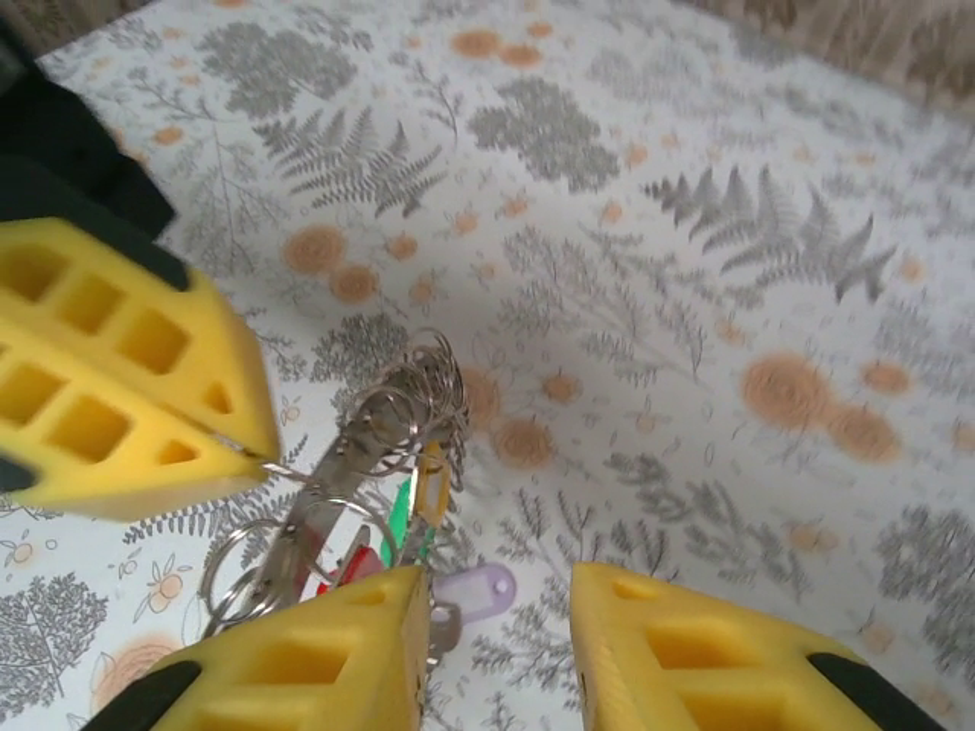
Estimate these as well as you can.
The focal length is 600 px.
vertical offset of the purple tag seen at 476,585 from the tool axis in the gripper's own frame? 5.4 inches down.
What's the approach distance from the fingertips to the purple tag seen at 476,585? 5.4 inches.
